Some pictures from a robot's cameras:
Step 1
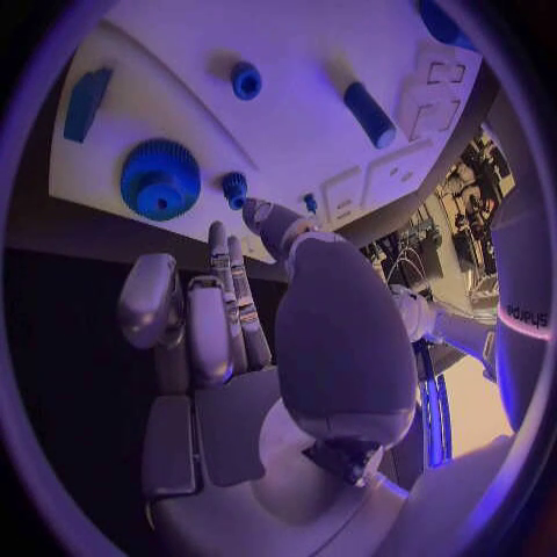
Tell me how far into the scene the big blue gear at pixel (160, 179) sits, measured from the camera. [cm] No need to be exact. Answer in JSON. {"answer_cm": 8}
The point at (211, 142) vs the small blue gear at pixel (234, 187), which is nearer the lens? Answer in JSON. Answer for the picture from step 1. {"answer": "point at (211, 142)"}
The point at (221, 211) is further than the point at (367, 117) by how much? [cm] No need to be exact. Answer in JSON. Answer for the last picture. {"answer_cm": 10}
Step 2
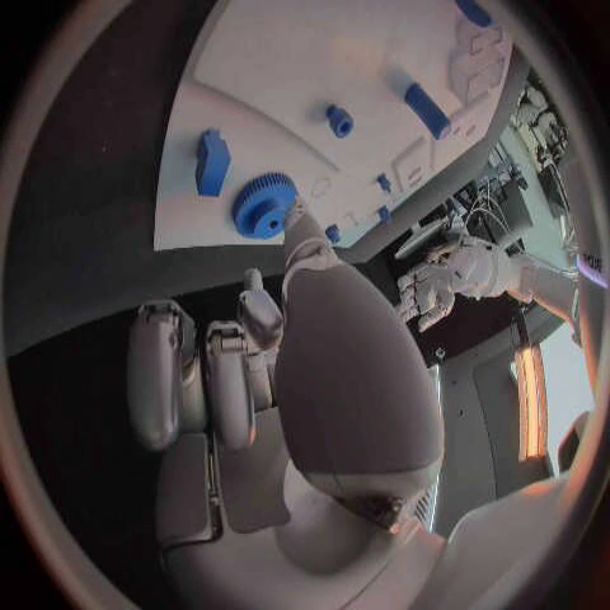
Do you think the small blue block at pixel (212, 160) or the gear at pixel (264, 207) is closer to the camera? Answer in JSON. {"answer": "small blue block"}
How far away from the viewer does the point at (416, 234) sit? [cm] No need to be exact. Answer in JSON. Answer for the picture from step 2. {"answer_cm": 138}
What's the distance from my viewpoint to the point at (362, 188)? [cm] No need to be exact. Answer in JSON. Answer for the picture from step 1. {"answer_cm": 20}
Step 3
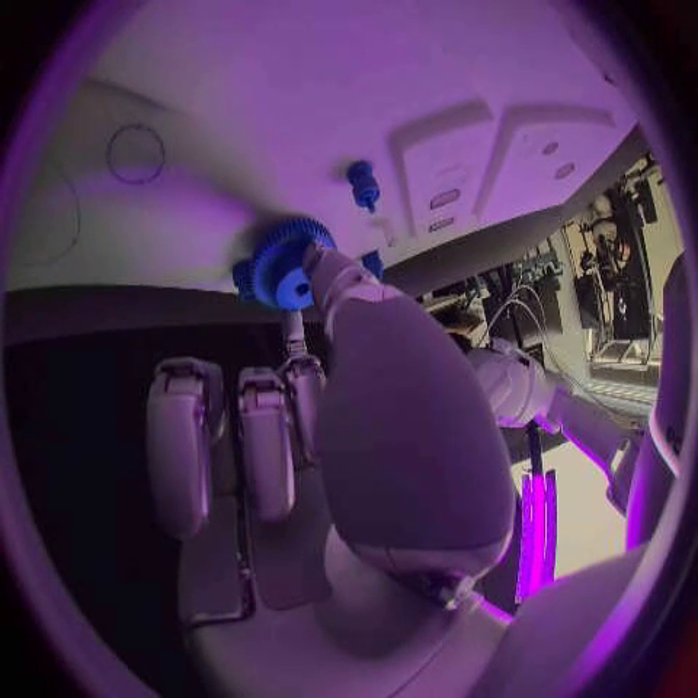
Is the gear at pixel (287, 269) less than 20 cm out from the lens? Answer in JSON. {"answer": true}
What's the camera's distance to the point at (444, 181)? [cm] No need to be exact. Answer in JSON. {"answer_cm": 10}
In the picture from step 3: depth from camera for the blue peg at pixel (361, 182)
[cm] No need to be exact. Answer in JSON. {"answer_cm": 9}
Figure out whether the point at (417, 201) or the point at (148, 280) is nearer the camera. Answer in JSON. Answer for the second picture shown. {"answer": "point at (148, 280)"}
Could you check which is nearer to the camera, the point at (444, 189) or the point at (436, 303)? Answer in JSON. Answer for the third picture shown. {"answer": "point at (444, 189)"}
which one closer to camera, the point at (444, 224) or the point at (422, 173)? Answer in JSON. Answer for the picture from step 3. {"answer": "point at (422, 173)"}
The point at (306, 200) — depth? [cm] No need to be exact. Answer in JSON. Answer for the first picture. {"answer_cm": 19}
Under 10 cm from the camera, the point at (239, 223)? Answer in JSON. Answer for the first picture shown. {"answer": false}
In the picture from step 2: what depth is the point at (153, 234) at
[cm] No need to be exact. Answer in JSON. {"answer_cm": 11}
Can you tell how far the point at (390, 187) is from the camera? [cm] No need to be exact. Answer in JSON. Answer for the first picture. {"answer_cm": 21}
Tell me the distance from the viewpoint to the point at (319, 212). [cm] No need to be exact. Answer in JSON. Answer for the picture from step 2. {"answer_cm": 22}
